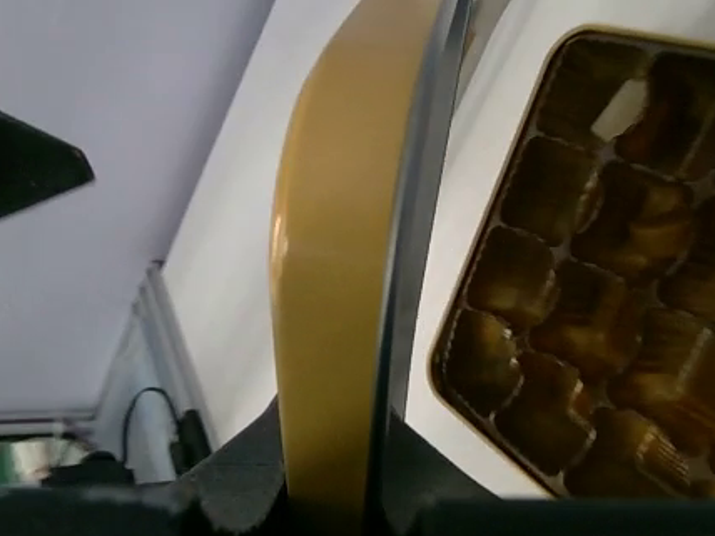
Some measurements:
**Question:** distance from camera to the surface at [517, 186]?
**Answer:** 28.9 cm

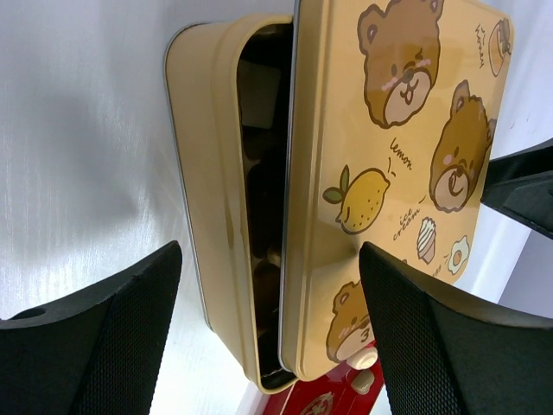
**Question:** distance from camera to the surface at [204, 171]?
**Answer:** 13.8 cm

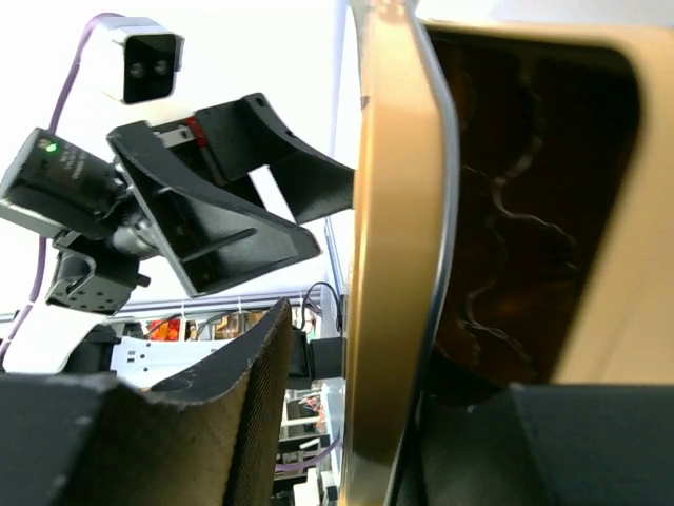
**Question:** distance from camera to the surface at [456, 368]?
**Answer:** 8.2 cm

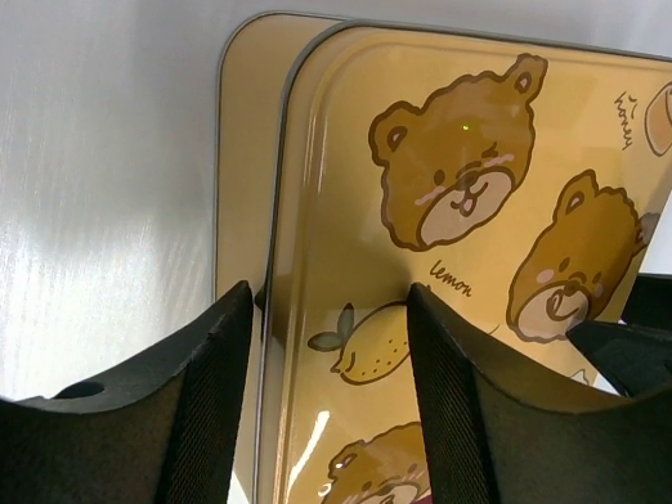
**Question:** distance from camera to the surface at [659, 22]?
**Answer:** 25.7 cm

